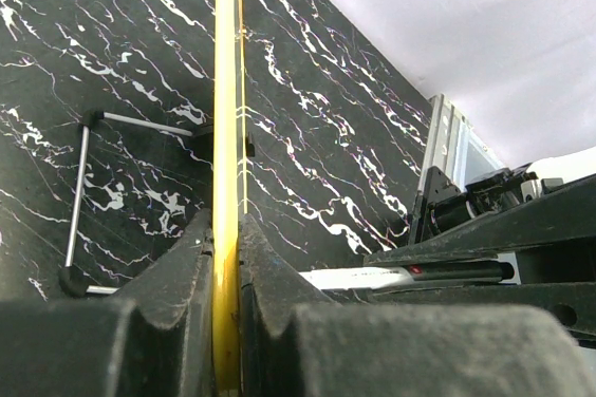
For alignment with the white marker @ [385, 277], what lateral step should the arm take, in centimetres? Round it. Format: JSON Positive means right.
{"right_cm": 7}
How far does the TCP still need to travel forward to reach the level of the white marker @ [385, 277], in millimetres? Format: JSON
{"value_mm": 15}
